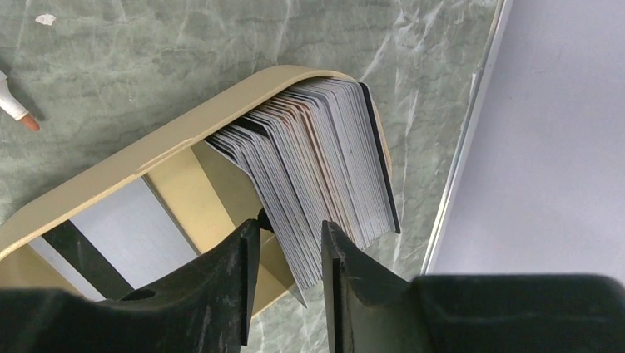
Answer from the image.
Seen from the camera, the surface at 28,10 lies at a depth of 0.13 meters.
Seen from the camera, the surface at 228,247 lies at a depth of 0.11 meters.
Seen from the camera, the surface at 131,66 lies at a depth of 0.16 meters.
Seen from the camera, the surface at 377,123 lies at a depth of 0.16 meters.
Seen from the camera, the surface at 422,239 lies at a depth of 0.31 meters.
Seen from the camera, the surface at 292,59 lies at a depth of 0.19 meters.
